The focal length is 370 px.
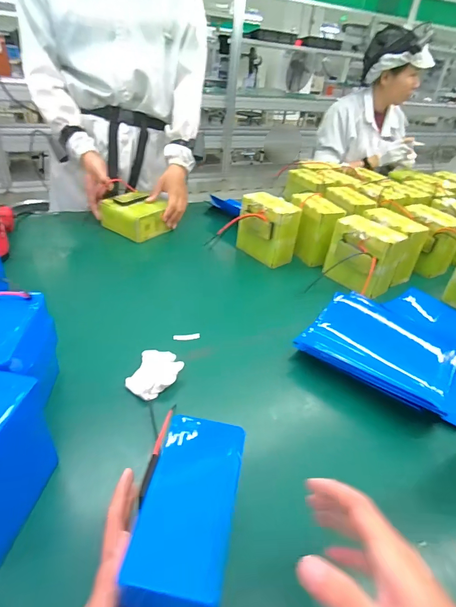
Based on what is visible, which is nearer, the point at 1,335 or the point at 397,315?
the point at 1,335

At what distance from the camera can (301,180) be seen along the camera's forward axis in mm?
1096

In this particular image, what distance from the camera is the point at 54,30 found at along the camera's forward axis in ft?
2.928

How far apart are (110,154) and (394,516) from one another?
104.0 centimetres

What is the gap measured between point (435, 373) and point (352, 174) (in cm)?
78.0

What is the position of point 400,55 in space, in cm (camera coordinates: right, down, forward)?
(63.4, -91.2, 134.5)

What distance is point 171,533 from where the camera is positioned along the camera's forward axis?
281 millimetres

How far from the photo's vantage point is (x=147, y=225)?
0.960 meters

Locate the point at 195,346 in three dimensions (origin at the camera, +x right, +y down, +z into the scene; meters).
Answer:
(-0.057, 0.076, 0.645)

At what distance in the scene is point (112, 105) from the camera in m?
0.979

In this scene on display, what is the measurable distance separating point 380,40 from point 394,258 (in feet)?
3.652

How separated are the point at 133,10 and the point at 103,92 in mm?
205

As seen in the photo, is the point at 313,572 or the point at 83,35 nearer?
the point at 313,572

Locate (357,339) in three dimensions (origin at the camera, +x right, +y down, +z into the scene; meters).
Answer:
(0.254, 0.071, 0.719)

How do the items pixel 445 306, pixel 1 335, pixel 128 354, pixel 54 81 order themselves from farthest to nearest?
pixel 54 81 → pixel 445 306 → pixel 128 354 → pixel 1 335

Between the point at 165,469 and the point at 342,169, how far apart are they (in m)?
1.160

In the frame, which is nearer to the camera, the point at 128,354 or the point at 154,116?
the point at 128,354

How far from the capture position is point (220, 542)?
279 millimetres

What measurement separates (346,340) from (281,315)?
0.432 ft

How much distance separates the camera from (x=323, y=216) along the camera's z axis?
0.853m

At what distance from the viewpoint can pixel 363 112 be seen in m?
1.492

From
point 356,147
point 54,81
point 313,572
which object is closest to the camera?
point 313,572

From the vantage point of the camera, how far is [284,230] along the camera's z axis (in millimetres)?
880
